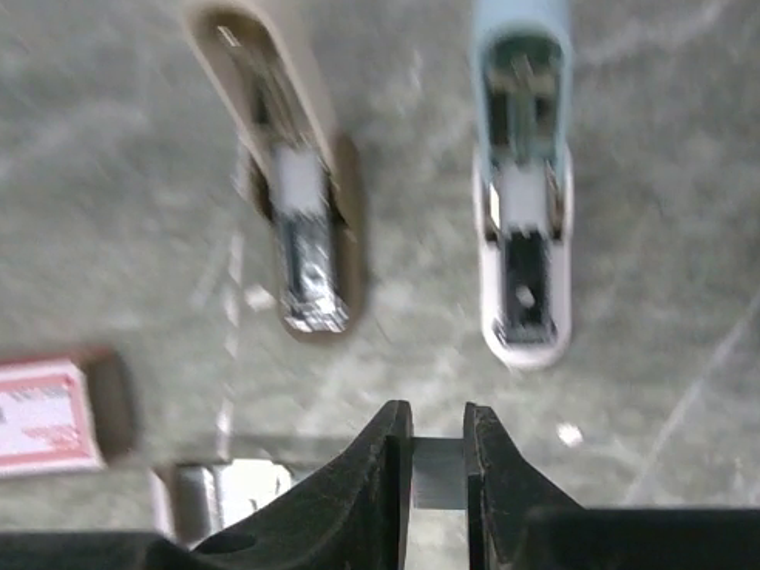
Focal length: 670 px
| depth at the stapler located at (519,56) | 145 mm |
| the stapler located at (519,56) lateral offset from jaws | 17 mm to the right |
